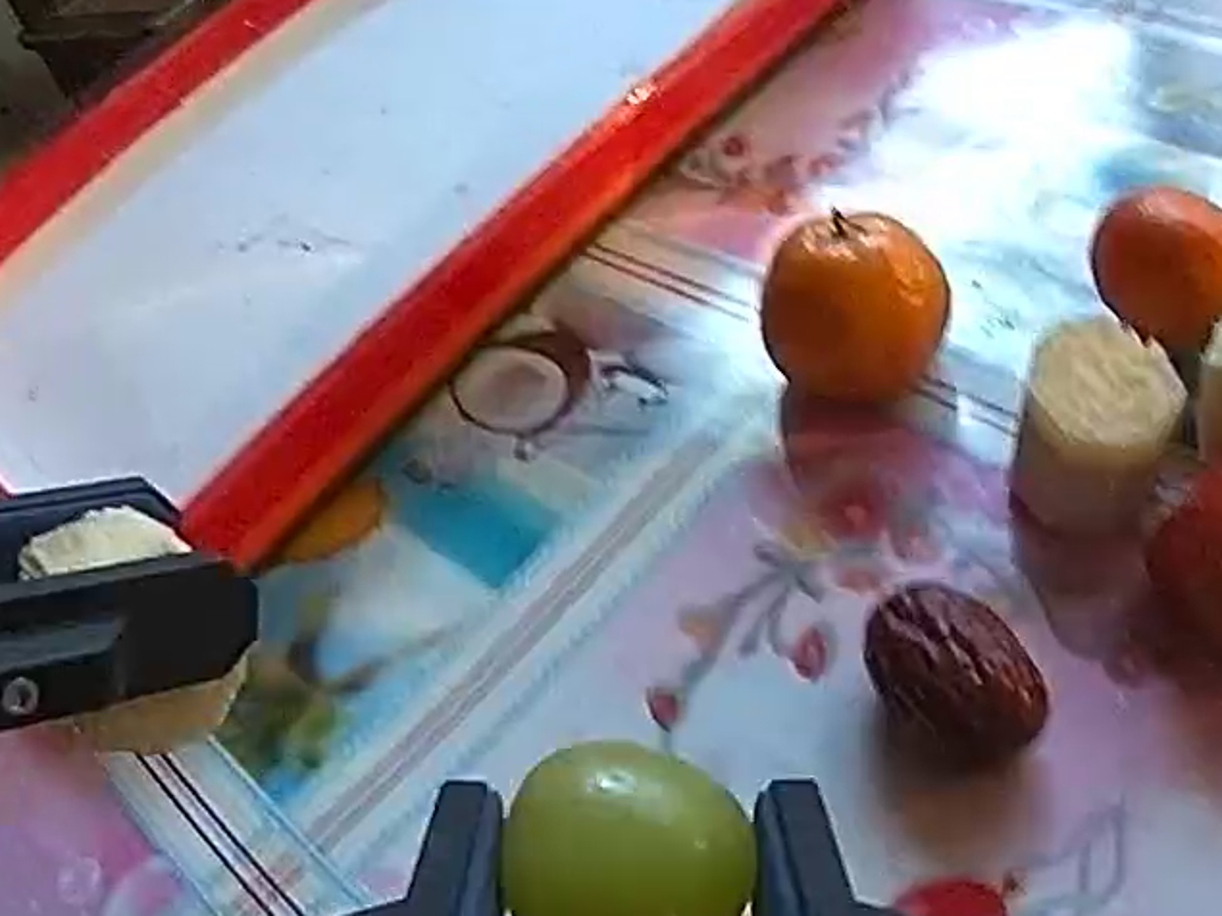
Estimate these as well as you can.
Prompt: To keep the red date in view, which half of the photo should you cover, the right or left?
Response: left

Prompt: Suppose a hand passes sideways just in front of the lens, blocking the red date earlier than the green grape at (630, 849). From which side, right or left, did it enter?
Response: right

